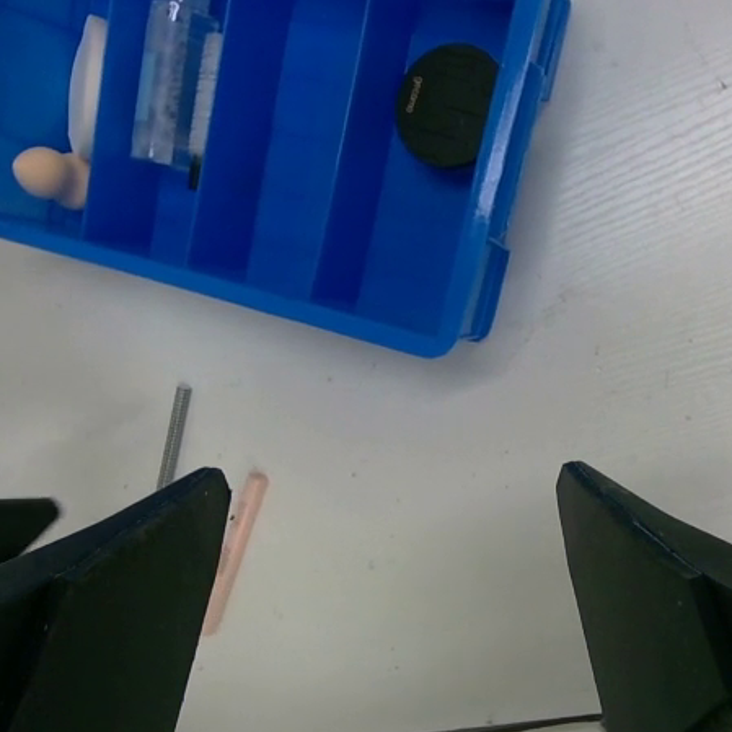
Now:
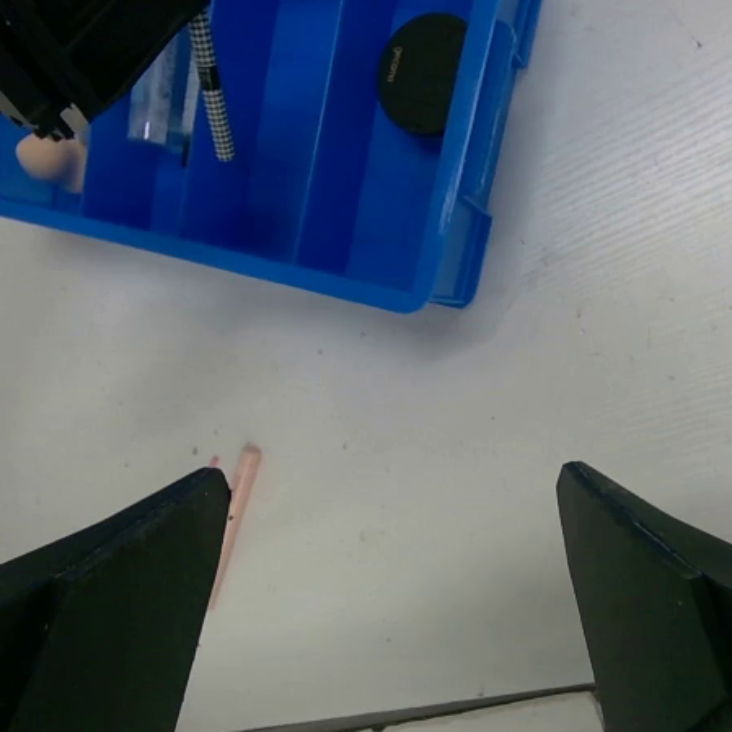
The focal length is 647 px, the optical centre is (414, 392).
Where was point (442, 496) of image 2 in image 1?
[454, 527]
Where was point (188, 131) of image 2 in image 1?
[197, 152]
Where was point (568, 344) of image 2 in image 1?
[584, 381]
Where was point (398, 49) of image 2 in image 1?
[418, 79]
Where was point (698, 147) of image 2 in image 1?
[721, 189]
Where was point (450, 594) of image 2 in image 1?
[461, 624]
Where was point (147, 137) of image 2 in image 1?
[152, 157]
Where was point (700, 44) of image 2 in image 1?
[725, 86]
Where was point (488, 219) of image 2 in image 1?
[505, 253]
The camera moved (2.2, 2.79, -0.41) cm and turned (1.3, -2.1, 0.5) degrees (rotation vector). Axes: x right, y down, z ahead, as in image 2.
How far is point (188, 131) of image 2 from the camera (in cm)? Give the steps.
Match in image 1: (197, 152)
Lens distortion: small
With the camera's turn undone = (197, 152) rotated by (-1.3, 2.1, -0.5) degrees = (223, 173)
Shift in y = 173 - 131 = 42 px
Pixels from centre = 173 - 392 = -219 px
Depth = (focal length * move down - pixels from centre * move ahead) / shift = (647 * 2.79 - (-219) * (-0.41)) / 42 = (1805.13 - 89.79) / 42 = 1715.34 / 42 = 40.8 cm
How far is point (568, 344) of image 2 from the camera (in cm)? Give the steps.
Match in image 1: (584, 381)
Lens distortion: small
With the camera's turn undone = (584, 381) rotated by (-1.3, 2.1, -0.5) degrees = (610, 394)
Shift in y = 394 - 344 = 50 px
Pixels from centre = 394 - 392 = 2 px
Depth = (focal length * move down - pixels from centre * move ahead) / shift = (647 * 2.79 - 2 * (-0.41)) / 50 = (1805.13 - (-0.82)) / 50 = 1805.95 / 50 = 36.1 cm
